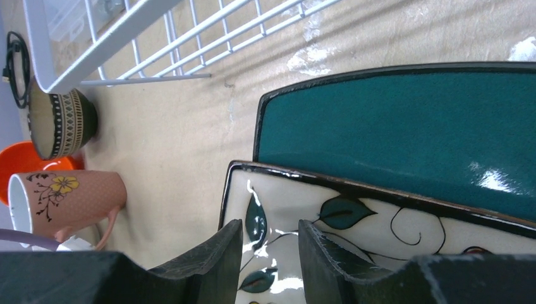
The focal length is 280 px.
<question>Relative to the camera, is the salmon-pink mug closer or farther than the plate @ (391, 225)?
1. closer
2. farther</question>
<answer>2. farther</answer>
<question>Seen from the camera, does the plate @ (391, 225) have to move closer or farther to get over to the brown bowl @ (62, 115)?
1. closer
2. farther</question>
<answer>2. farther</answer>
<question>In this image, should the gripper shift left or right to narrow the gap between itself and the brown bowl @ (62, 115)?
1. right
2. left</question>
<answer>2. left</answer>
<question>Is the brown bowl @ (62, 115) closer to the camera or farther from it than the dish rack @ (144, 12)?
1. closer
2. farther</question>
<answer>2. farther</answer>
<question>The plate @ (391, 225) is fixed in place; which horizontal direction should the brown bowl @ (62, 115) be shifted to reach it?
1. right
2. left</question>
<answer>1. right</answer>
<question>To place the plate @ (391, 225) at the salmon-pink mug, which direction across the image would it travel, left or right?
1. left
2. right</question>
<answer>1. left</answer>
